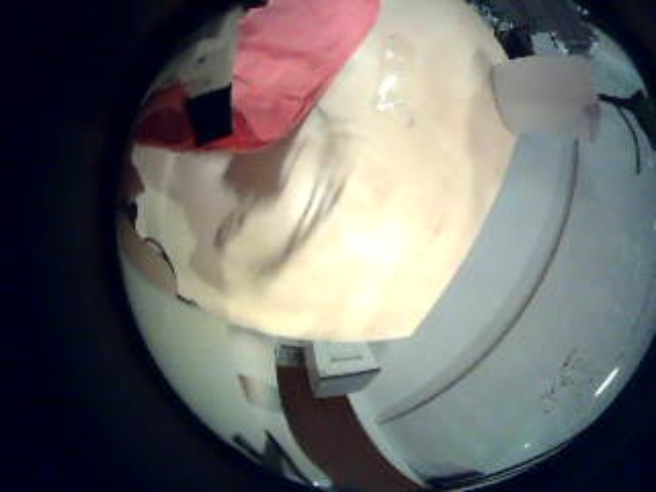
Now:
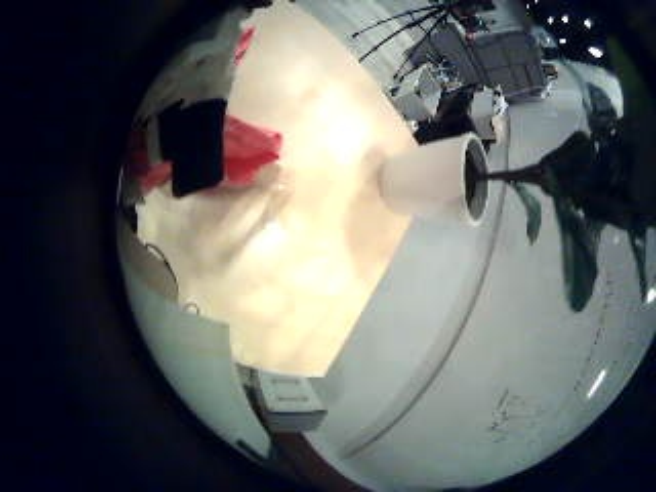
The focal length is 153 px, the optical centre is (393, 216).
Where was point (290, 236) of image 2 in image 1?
[409, 123]
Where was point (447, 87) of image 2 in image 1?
[499, 27]
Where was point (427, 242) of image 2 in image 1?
[502, 185]
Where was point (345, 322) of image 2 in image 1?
[450, 263]
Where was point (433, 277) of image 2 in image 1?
[511, 223]
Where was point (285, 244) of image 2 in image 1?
[403, 134]
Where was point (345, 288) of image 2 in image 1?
[461, 213]
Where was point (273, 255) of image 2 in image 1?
[384, 149]
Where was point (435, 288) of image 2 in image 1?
[513, 235]
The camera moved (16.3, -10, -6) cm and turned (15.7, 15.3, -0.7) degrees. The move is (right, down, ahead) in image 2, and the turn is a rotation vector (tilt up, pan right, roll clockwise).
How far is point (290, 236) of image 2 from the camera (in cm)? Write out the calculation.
In image 1: (409, 123)
Lens distortion: too large to triangulate
Depth by eye ≈ 24.9 cm
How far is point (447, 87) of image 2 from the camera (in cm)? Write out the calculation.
In image 1: (499, 27)
Lens distortion: too large to triangulate
Depth by eye ≈ 117.4 cm
